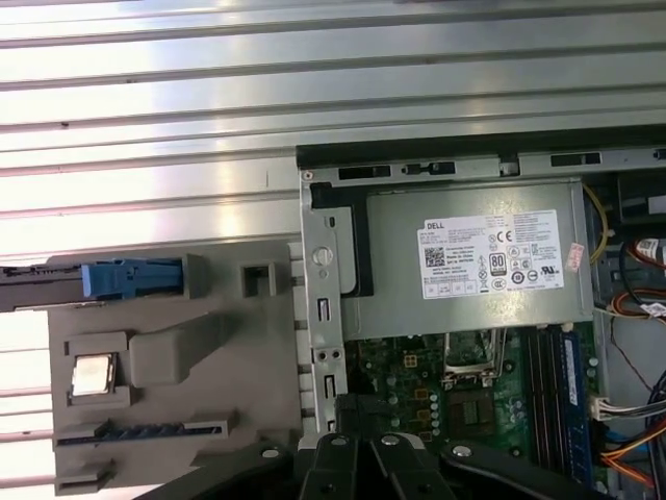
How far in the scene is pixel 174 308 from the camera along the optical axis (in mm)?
366

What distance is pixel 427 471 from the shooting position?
96 mm

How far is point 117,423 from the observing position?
0.360 metres

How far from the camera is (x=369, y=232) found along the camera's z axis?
220mm

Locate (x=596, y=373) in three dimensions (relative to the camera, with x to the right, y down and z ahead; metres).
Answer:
(0.238, 0.106, 0.365)

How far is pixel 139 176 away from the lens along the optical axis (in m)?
0.380

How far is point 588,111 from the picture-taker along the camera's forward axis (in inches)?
15.46

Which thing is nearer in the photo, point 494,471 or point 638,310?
point 494,471

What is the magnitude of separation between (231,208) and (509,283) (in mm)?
252

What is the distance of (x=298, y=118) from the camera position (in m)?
0.385

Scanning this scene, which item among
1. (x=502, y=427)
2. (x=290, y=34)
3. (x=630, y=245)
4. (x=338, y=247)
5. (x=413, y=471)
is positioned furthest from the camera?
(x=290, y=34)

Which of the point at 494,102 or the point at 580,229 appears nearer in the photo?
the point at 580,229

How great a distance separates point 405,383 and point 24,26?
1.573ft

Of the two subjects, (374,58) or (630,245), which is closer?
(630,245)

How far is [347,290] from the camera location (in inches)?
8.18

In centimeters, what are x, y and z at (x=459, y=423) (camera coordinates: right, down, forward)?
(11.2, 14.6, 35.6)

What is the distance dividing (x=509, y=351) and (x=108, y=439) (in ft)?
1.145

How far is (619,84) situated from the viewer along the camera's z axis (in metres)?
0.395

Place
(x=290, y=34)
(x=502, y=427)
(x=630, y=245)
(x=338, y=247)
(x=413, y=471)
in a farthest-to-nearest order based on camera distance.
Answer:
1. (x=290, y=34)
2. (x=502, y=427)
3. (x=630, y=245)
4. (x=338, y=247)
5. (x=413, y=471)

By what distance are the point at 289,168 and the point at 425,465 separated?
0.317 meters

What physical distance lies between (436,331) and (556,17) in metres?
0.363

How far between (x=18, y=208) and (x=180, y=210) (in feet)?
0.493

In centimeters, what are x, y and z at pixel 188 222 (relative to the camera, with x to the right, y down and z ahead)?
(-13.0, -3.0, 37.8)
